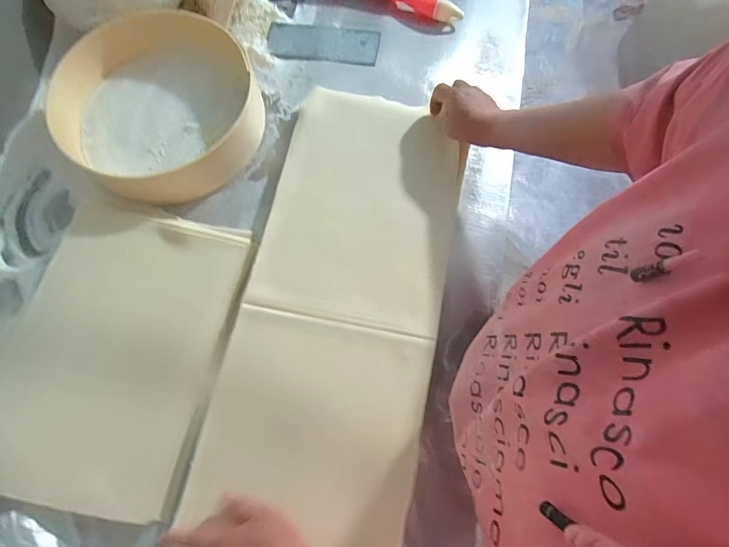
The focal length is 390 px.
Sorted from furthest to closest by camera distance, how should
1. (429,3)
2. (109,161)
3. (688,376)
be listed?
(429,3), (109,161), (688,376)

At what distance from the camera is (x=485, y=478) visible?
301mm

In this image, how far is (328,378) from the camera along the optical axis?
1.626 feet

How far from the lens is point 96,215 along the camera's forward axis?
0.574 meters

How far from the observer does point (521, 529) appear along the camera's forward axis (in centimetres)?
24.0

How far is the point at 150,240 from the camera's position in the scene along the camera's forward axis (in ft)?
1.774

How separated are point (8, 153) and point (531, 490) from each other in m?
0.821

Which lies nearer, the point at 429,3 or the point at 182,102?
the point at 182,102

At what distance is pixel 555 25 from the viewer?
189.6 cm

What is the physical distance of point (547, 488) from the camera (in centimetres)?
22.0

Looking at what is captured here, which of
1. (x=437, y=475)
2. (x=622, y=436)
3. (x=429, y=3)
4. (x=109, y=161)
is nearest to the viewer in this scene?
(x=622, y=436)

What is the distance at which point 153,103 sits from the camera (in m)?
0.638

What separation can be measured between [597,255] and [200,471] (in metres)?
0.468

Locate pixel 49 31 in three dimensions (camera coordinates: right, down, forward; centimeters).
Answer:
(-51.5, -39.6, 63.4)

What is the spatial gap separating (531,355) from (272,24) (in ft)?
2.415

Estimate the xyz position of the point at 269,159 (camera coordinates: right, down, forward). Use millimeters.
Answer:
(-154, -185, 631)

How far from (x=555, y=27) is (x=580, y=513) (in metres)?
2.302

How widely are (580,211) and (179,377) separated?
4.980ft

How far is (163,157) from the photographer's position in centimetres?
60.3

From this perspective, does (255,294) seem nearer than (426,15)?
Yes

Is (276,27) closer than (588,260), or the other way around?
(588,260)

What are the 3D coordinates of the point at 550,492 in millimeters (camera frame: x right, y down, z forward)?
(104, 123, 217)

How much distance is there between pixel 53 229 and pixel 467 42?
2.484 ft
